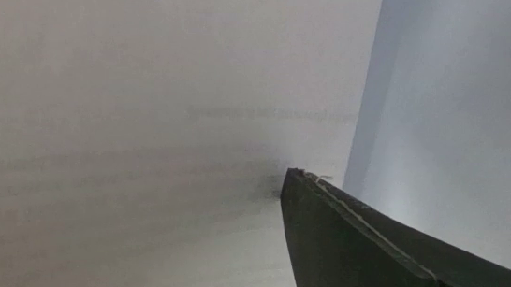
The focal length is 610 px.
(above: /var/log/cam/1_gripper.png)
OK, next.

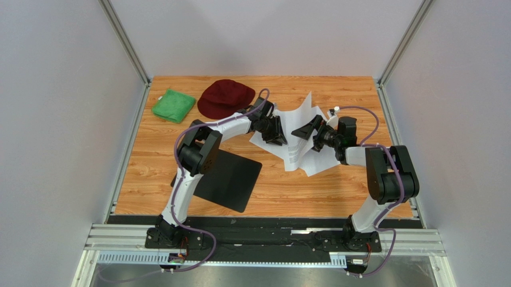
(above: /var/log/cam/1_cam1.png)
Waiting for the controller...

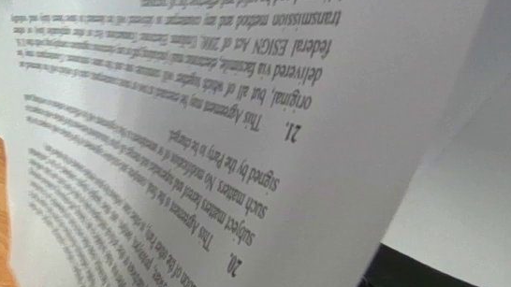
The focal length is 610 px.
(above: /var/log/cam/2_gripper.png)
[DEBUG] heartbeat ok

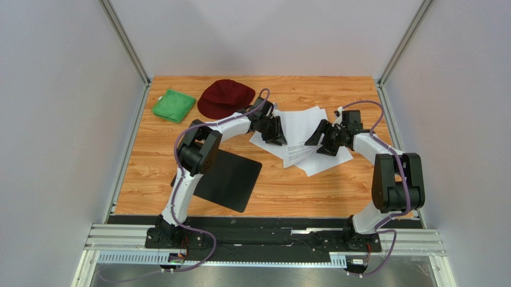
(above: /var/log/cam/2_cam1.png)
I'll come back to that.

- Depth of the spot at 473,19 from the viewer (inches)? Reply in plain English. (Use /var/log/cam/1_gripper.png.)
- The distance between the lens and the spot at 473,19 is 6.5 in.
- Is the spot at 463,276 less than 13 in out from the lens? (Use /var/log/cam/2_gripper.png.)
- yes
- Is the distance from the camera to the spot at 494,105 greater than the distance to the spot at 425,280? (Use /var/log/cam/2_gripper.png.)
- yes
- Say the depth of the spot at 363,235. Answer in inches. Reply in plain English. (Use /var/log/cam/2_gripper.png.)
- The spot at 363,235 has a depth from the camera of 4.1 in.
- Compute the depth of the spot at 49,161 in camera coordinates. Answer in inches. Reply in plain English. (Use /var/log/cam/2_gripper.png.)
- Judging by eye, the spot at 49,161 is 9.0 in from the camera.
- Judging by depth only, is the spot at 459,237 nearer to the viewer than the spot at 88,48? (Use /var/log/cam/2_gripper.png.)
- yes
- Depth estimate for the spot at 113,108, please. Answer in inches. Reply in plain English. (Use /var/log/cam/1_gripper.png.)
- The camera sees the spot at 113,108 at a depth of 4.2 in.
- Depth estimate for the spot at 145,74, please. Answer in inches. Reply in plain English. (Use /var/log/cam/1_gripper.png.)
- The z-distance from the camera to the spot at 145,74 is 4.4 in.
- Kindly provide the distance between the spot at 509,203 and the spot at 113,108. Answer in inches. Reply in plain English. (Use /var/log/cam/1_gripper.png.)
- As the crow flies, the spot at 509,203 to the spot at 113,108 is 4.1 in.
